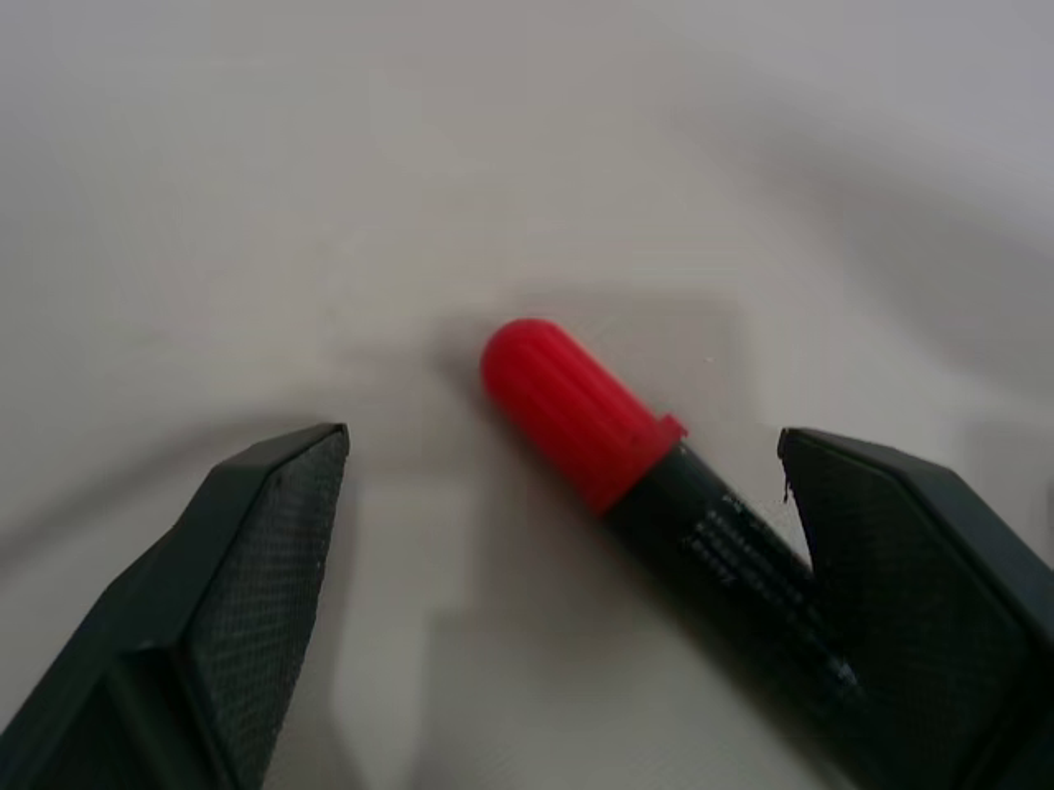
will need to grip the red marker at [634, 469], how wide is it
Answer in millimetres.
17 mm.

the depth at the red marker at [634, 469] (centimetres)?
9.5 cm.

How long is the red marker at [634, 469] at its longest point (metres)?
0.075 m.

